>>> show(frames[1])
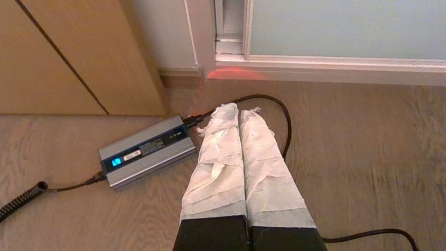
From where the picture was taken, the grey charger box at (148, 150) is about 74 cm away.
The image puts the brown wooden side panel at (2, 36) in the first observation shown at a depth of 53 cm.
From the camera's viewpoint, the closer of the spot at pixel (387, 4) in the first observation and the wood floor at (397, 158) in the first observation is the spot at pixel (387, 4) in the first observation.
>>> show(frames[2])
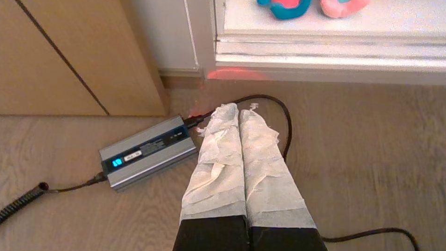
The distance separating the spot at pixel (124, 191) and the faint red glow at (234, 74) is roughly 43 cm.
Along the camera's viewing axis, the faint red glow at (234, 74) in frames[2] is 86 cm out.
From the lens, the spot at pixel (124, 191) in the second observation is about 75 cm away.
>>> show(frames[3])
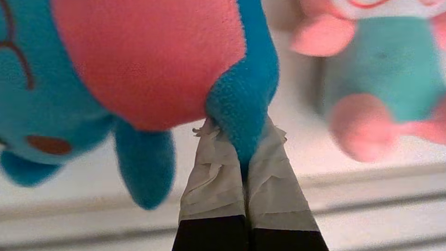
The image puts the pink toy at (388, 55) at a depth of 23 cm.
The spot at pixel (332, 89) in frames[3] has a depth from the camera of 24 cm.
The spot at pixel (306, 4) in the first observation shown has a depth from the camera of 64 cm.
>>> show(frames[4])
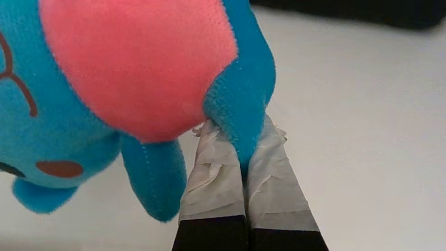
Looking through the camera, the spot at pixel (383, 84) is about 43 cm away.
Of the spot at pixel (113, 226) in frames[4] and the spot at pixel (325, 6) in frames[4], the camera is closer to the spot at pixel (113, 226) in frames[4].
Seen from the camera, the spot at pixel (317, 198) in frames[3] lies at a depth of 28 cm.
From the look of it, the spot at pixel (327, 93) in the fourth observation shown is 40 cm from the camera.
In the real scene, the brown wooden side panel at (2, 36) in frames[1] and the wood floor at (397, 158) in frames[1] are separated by 90 cm, point to point.
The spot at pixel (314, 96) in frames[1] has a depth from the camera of 85 cm.
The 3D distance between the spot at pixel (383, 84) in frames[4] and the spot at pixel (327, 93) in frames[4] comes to 9 cm.
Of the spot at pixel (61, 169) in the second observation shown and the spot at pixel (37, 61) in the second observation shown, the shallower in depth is the spot at pixel (37, 61) in the second observation shown.
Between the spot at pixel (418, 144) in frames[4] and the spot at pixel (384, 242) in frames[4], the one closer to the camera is the spot at pixel (384, 242) in frames[4].
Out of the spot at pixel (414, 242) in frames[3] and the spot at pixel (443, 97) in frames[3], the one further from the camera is the spot at pixel (414, 242) in frames[3].
